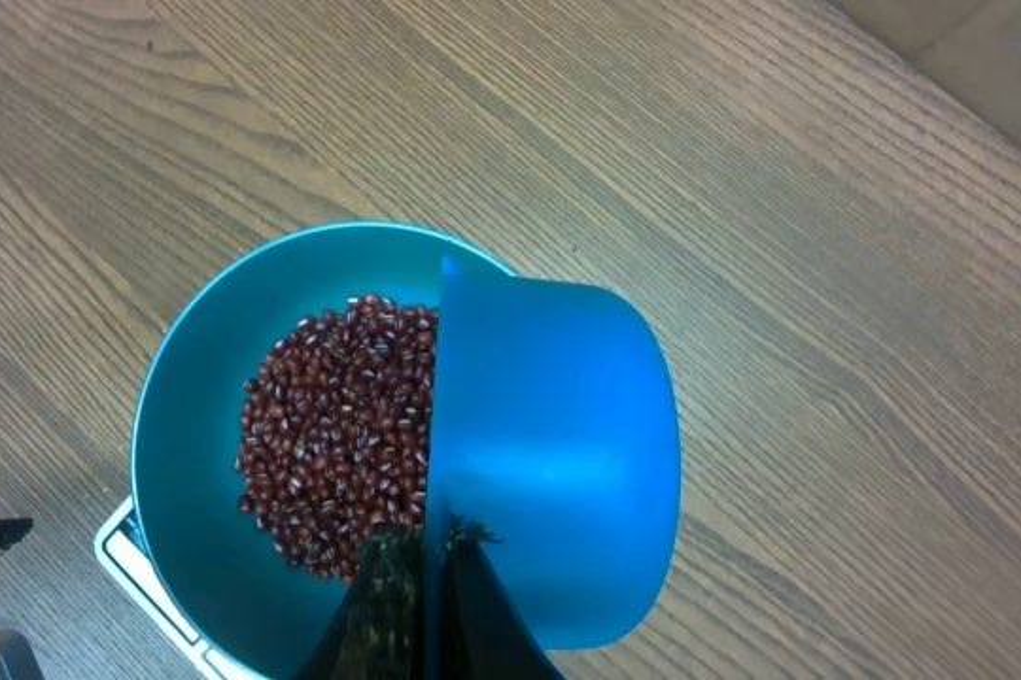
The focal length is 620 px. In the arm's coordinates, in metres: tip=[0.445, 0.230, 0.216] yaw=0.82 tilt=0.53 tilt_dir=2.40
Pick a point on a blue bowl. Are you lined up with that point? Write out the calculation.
Blue bowl: at (174, 454)
Spot straight below the gripper: (448, 450)
Offset right in the image ~ -0.105 m
Offset up in the image ~ 0.004 m
Image right, in the arm's axes = (cos(yaw), sin(yaw)) = (cos(0.82), sin(0.82)) = (0.682, 0.731)
Image up, in the arm's axes = (-sin(yaw), cos(yaw)) = (-0.731, 0.682)
Move = offset right * image right + offset up * image up = -0.105 * (0.682, 0.731) + 0.004 * (-0.731, 0.682) = (-0.075, -0.074) m
Target = tip + move = (0.445, 0.230) + (-0.075, -0.074) = (0.370, 0.156) m
Length of the move = sqrt((-0.075)**2 + (-0.074)**2) = 0.105 m
Lined up (within 0.02 m)? 0.105 >= 0.02, so no
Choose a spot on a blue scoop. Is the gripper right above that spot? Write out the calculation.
Blue scoop: at (553, 454)
Spot straight below the gripper: (448, 450)
Offset right in the image ~ 0.016 m
Offset up in the image ~ 0.018 m
Image right, in the arm's axes = (cos(yaw), sin(yaw)) = (cos(0.82), sin(0.82)) = (0.682, 0.731)
Image up, in the arm's axes = (-sin(yaw), cos(yaw)) = (-0.731, 0.682)
Move = offset right * image right + offset up * image up = 0.016 * (0.682, 0.731) + 0.018 * (-0.731, 0.682) = (-0.002, 0.024) m
Target = tip + move = (0.445, 0.230) + (-0.002, 0.024) = (0.443, 0.254) m
Length of the move = sqrt((-0.002)**2 + 0.024**2) = 0.024 m
Lined up (within 0.02 m)? 0.024 >= 0.02, so no
